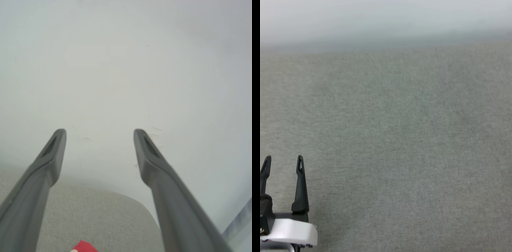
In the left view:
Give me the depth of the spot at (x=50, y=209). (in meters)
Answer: Approximately 0.323 meters
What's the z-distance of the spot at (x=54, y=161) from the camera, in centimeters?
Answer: Approximately 7.7 centimeters
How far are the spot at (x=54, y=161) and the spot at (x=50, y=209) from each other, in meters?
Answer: Approximately 0.312 meters
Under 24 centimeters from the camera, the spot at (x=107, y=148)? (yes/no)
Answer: No
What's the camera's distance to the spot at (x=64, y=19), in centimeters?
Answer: Approximately 40.6 centimeters
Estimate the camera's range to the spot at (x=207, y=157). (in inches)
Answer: Approximately 24.8 inches
